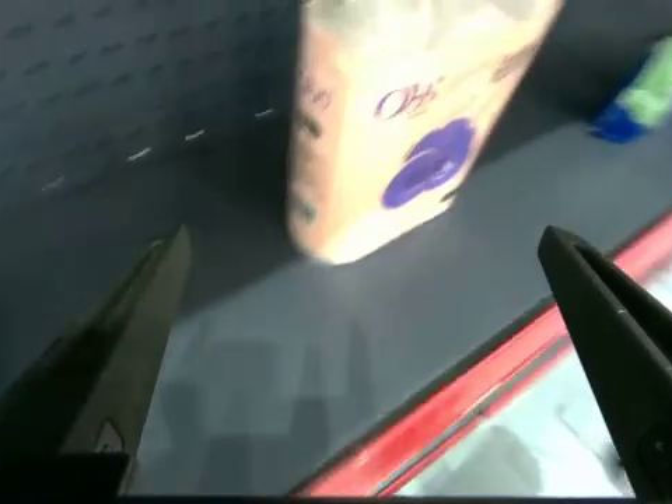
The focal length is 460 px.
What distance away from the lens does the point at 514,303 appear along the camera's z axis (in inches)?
14.34

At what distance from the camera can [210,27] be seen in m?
0.369

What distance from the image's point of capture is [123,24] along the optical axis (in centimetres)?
34.3

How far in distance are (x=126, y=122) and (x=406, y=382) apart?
0.308 meters

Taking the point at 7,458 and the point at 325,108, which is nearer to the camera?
the point at 7,458

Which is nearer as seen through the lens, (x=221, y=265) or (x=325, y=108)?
(x=325, y=108)

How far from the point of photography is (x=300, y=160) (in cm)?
30.5

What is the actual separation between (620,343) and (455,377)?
0.255m

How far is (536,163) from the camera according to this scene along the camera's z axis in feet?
1.546

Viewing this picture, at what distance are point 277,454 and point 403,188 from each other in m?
0.192

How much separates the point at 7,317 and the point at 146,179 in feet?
0.508

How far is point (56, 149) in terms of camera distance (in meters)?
0.373

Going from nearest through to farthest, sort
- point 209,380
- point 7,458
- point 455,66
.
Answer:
point 7,458, point 455,66, point 209,380

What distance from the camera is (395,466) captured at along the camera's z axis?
299 mm

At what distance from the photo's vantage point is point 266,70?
0.419m

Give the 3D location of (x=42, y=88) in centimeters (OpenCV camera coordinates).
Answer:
(-21.5, -12.0, 34.0)

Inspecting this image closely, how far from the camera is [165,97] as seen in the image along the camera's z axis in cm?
39.0

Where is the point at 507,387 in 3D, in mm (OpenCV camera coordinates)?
(130, 103, 349)

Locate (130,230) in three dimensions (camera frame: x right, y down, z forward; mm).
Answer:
(-168, -17, 380)

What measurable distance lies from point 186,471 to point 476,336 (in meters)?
0.216

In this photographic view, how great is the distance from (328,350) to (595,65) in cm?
52.4

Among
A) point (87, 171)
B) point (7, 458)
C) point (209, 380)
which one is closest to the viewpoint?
point (7, 458)
